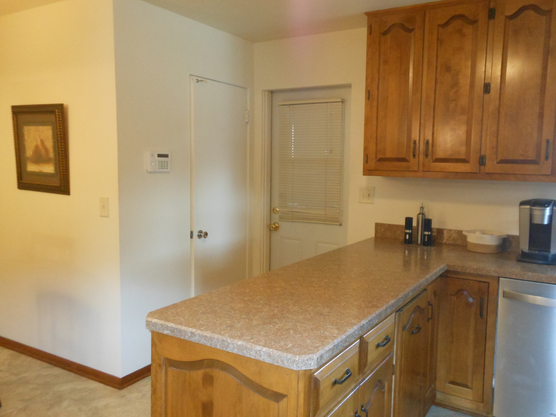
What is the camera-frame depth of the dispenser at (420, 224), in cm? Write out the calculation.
Edge pixels: (422, 204), (417, 244)
Physical size across the line of sight ≈ 26.4 cm
Apparent size = √((422 - 417)² + (244 - 204)²) = 40 px
Focal length ≈ 450 px
Distance = focal length × physical size / apparent size = 450 × 26.4 / 40 = 297.0 cm
